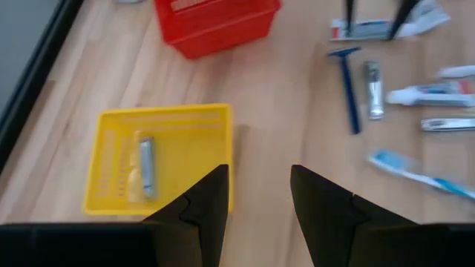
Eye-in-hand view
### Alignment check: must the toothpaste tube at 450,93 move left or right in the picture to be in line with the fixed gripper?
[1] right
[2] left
2

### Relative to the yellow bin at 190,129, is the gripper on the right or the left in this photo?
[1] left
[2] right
2

